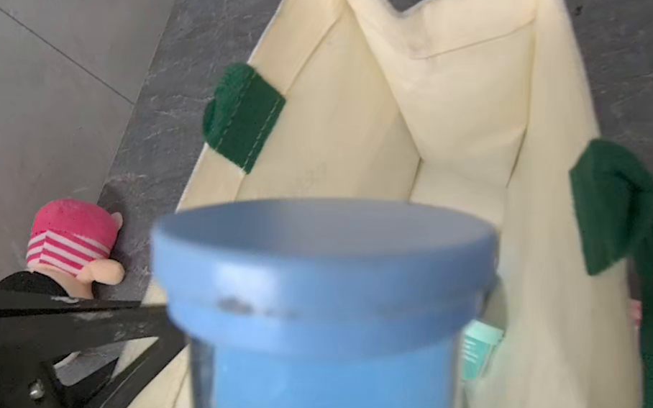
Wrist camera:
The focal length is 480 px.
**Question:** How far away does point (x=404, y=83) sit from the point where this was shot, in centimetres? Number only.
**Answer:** 25.6

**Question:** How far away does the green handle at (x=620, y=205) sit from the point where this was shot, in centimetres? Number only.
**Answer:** 14.6

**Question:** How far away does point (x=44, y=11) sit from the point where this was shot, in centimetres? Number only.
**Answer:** 61.6

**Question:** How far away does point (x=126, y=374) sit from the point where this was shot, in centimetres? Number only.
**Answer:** 20.5

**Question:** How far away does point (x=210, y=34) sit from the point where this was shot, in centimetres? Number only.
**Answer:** 63.0

